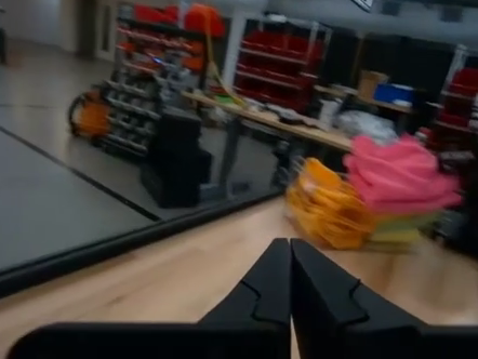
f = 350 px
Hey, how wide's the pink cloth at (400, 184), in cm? It's about 15.3 cm across.
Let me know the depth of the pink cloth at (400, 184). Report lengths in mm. Maybe 582 mm.
